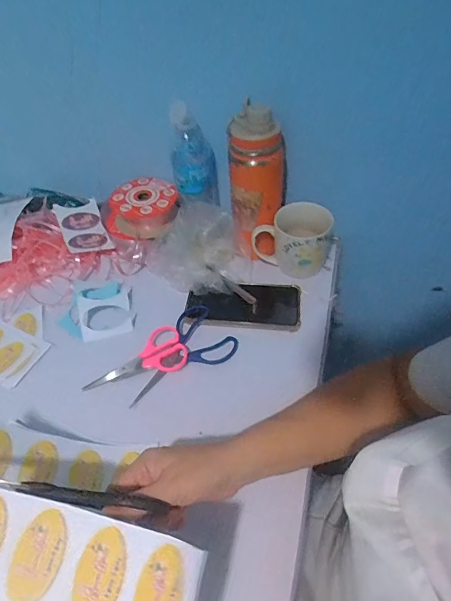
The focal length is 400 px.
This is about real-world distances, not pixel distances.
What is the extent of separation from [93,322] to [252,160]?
0.32m

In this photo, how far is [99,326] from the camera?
59.0cm

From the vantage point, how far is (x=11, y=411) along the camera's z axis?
0.51 meters

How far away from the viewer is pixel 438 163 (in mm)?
473

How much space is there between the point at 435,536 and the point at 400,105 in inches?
14.48

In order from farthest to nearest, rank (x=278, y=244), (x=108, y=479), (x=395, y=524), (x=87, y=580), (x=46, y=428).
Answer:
1. (x=278, y=244)
2. (x=46, y=428)
3. (x=108, y=479)
4. (x=87, y=580)
5. (x=395, y=524)

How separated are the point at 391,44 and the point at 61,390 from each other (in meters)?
0.51

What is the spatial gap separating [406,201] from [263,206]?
19.8 centimetres

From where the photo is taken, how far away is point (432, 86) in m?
0.34

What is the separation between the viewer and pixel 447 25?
9.53 inches

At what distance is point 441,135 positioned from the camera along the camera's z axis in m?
0.42

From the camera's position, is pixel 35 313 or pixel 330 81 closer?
pixel 330 81

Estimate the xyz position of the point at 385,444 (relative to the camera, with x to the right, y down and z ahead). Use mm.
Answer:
(113, 101, 285)

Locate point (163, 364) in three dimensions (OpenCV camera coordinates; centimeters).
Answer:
(-8.4, 8.7, 54.7)

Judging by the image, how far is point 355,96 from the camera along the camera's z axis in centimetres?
39.0

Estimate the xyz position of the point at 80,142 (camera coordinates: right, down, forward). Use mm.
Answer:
(-263, -287, 729)

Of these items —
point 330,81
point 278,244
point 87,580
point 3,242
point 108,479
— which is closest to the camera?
point 87,580

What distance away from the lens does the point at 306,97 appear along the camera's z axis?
43.6cm

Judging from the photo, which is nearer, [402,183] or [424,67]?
[424,67]

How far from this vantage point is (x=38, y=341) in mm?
586

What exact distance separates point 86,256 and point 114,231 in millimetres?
65

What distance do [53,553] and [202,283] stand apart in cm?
38.9
